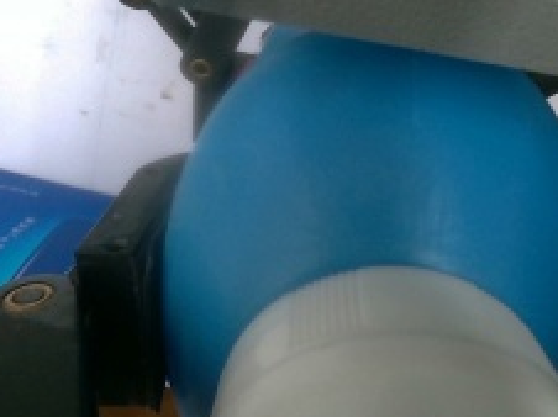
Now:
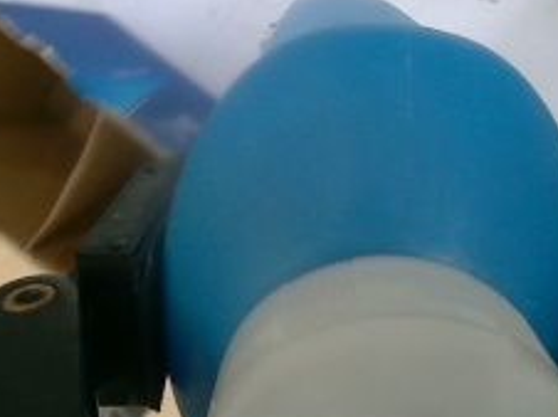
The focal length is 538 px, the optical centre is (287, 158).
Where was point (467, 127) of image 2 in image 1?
moved
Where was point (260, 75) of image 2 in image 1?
moved
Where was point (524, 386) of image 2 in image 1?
on the gripper
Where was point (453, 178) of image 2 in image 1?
moved
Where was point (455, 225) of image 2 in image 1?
moved
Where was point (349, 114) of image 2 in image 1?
moved
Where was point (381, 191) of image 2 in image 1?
moved
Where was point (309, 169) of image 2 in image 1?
moved
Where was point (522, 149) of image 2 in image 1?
on the gripper
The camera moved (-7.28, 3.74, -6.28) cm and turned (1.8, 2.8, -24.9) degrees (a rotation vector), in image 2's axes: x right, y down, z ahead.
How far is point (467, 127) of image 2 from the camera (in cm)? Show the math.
Match in image 1: it moved, so can't triangulate
Depth ≈ 7.3 cm
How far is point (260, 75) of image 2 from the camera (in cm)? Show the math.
Match in image 1: it moved, so can't triangulate
Depth ≈ 8.0 cm
